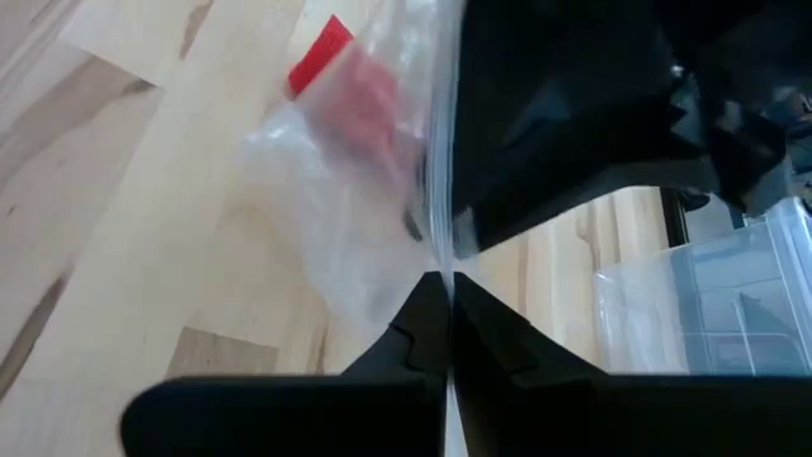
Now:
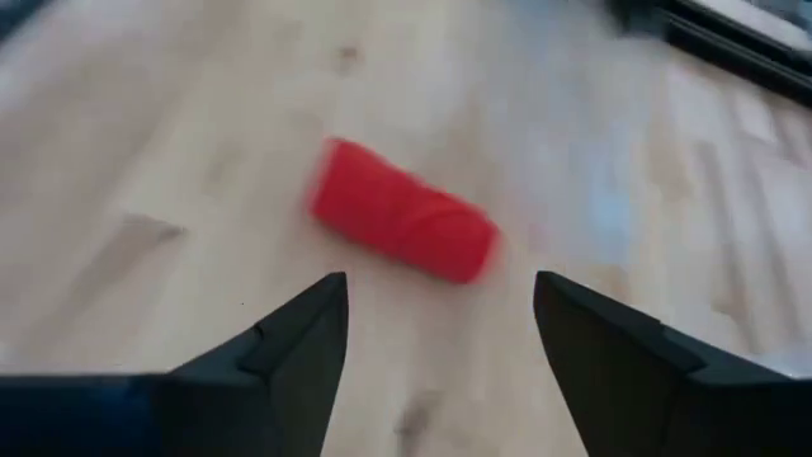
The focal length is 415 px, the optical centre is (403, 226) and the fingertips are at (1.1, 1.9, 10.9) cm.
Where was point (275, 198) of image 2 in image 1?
[254, 70]
